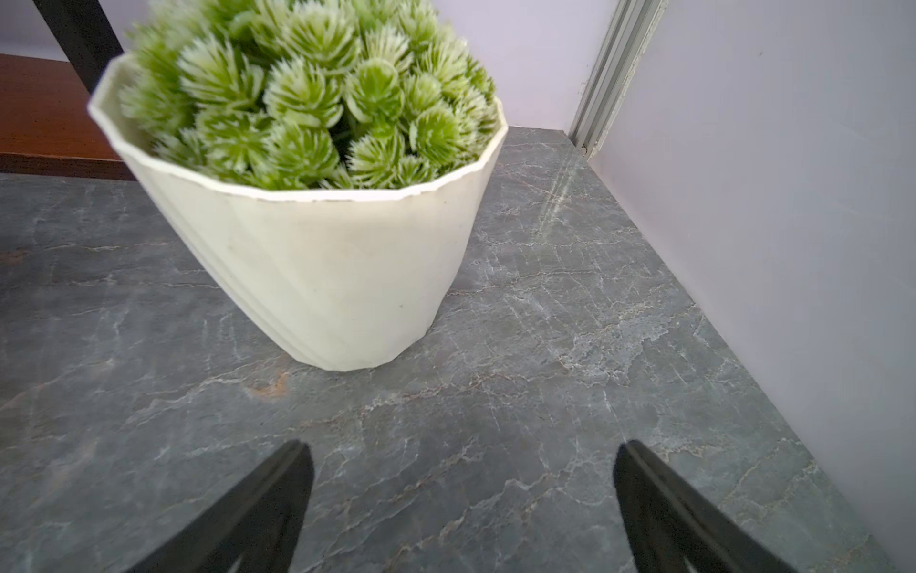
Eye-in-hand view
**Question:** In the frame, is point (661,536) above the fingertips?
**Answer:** no

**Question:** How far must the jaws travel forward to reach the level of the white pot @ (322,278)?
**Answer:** 32 mm

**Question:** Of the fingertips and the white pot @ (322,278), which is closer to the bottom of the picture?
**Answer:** the fingertips

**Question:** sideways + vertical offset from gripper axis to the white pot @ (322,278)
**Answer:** 46 mm left and 41 mm up

